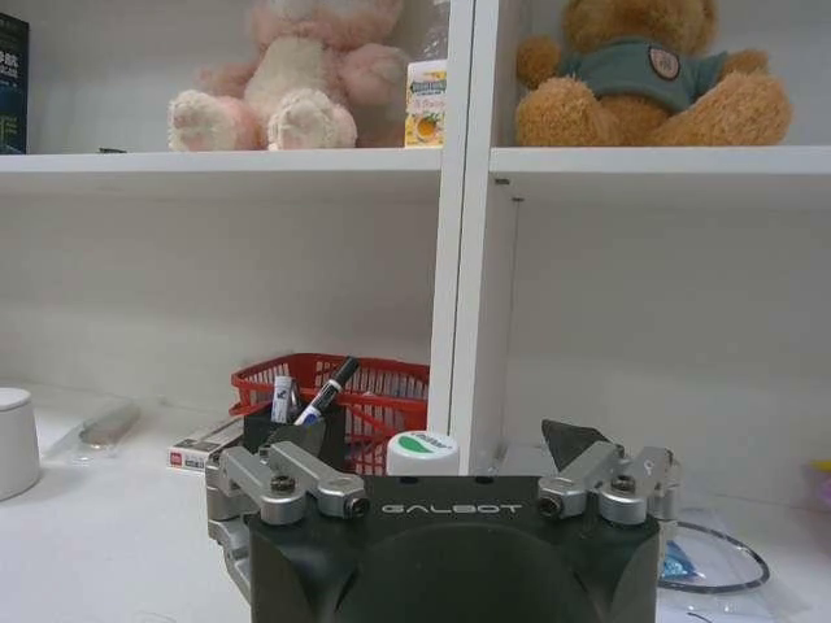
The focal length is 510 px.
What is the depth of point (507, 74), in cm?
45.1
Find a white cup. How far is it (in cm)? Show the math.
Pixel: (21, 466)
Edge pixels: (20, 390), (20, 492)
Size in the image = 492 - 390 = 102 px
Real size ~ 10.3 cm
Distance from the camera = focal length * real size / size in the image = 510 * 10.3 / 102 = 51.5 cm
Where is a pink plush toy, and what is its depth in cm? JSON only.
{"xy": [321, 65], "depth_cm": 55.8}
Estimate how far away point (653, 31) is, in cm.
47.5
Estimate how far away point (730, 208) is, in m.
0.53
